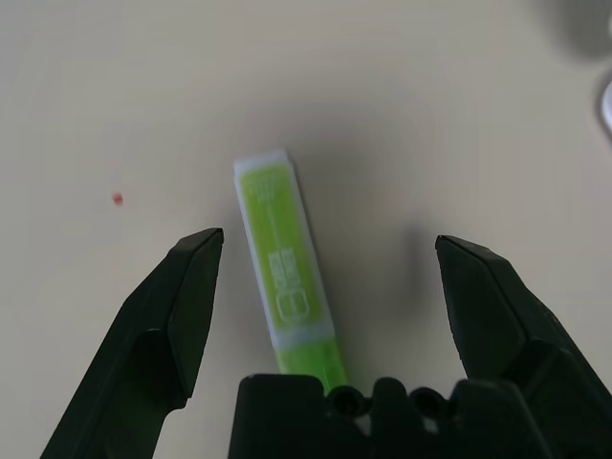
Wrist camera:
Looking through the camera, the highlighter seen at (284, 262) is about 15 cm away.
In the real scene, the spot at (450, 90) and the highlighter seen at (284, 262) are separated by 10 cm, point to point.
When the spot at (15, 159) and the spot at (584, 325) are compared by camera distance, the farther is the spot at (15, 159).
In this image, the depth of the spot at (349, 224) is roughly 16 cm.
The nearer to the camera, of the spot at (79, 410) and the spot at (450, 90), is the spot at (79, 410).
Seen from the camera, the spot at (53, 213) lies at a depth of 17 cm.
